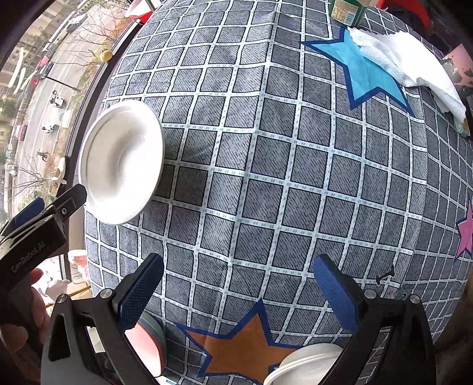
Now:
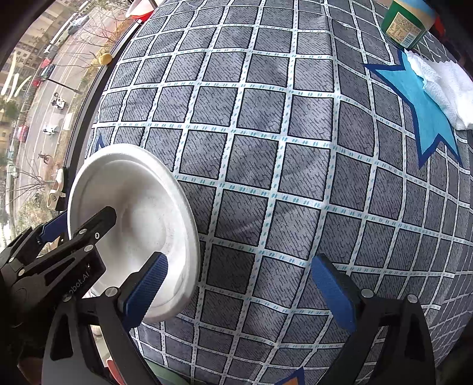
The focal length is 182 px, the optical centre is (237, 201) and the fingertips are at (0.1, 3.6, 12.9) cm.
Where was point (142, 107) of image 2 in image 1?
[140, 85]
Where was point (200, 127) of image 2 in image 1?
[177, 93]
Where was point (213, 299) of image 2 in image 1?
[178, 214]
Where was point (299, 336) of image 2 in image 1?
[249, 252]
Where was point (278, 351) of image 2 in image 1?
[234, 272]
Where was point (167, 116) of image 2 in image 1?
[157, 89]
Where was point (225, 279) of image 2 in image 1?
[187, 194]
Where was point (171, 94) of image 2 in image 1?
[160, 76]
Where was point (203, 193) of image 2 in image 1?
[176, 133]
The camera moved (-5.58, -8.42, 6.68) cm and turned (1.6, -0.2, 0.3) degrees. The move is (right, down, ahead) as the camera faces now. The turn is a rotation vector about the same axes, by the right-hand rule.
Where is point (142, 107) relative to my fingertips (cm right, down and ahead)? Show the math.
In image 1: (140, 85)
Lens distortion: too large to triangulate
Depth: about 18.8 cm
Right of the camera: about -12.3 cm
Down from the camera: about -12.0 cm
From the fingertips = (right, down, depth) - fingertips = (-12.3, -12.0, 18.8) - (0.1, 3.6, 12.9) = (-12.4, -15.6, 5.9) cm
Between the fingers? no
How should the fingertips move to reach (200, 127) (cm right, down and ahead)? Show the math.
In image 1: (177, 93)
Lens distortion: too large to triangulate
Depth: about 17.4 cm
Right of the camera: about -3.8 cm
Down from the camera: about -7.7 cm
From the fingertips = (right, down, depth) - fingertips = (-3.8, -7.7, 17.4) - (0.1, 3.6, 12.9) = (-3.9, -11.3, 4.5) cm
Between the fingers? no
